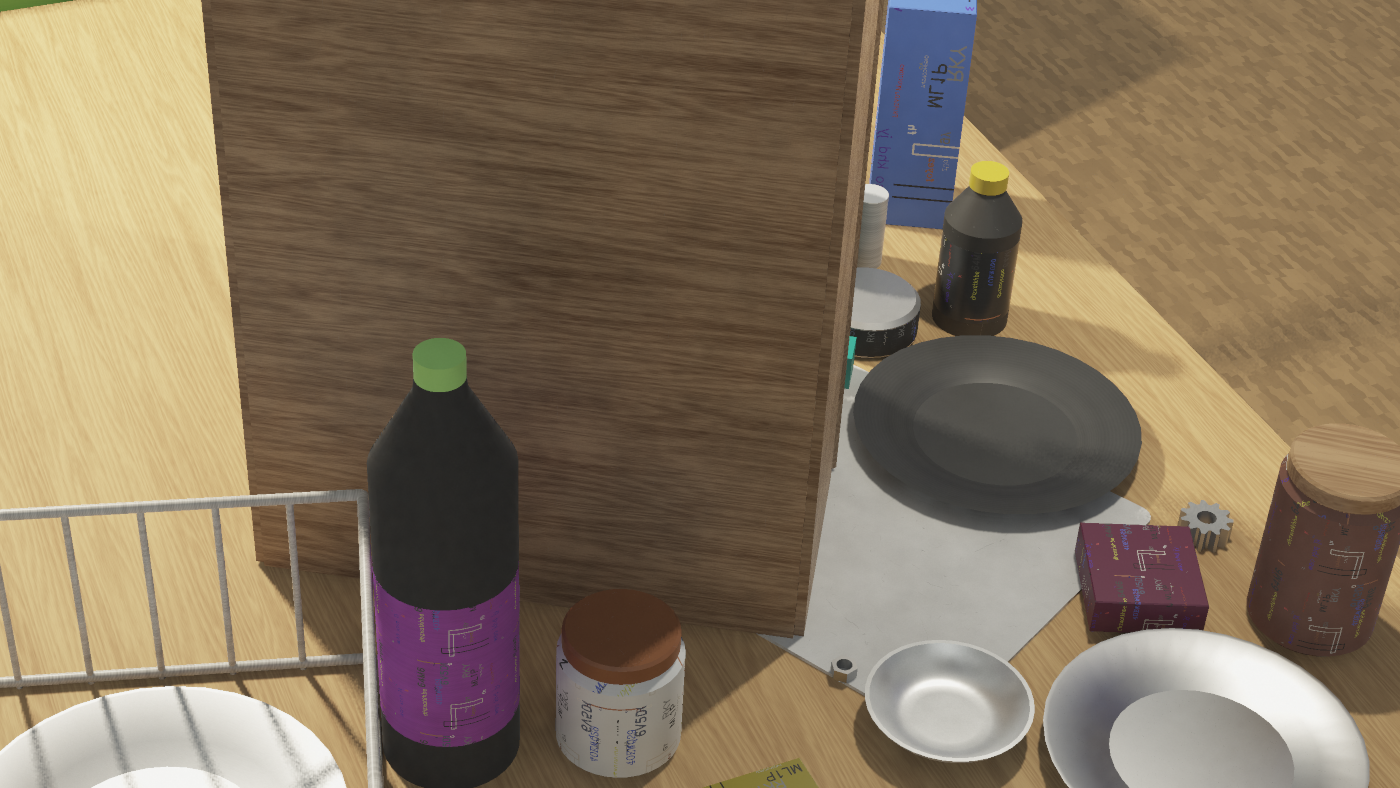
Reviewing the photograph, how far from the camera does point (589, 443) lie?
1501 millimetres

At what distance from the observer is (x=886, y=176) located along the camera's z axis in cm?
196.3

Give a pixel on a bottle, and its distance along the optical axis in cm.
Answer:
(978, 255), 181.6 cm

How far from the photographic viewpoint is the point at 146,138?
6.729 ft

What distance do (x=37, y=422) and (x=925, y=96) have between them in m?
0.755

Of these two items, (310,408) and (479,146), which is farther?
(310,408)

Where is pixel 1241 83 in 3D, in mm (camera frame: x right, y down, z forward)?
(908, -520, 3880)

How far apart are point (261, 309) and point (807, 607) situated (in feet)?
1.374

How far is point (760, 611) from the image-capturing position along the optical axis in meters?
1.567

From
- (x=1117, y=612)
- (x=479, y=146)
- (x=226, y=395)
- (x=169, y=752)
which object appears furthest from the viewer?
(x=226, y=395)

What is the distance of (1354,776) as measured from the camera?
4.853 ft

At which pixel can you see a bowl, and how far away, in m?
(949, 701), 1.530 m

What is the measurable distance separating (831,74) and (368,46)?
270mm

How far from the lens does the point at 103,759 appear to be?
1455 millimetres

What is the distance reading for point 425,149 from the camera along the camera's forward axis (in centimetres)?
138.3

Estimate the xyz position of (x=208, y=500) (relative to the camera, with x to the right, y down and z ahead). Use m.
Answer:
(-0.306, 0.066, 1.439)

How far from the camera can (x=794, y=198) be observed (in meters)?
1.364

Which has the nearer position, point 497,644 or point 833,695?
point 497,644

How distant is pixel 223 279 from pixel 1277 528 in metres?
0.864
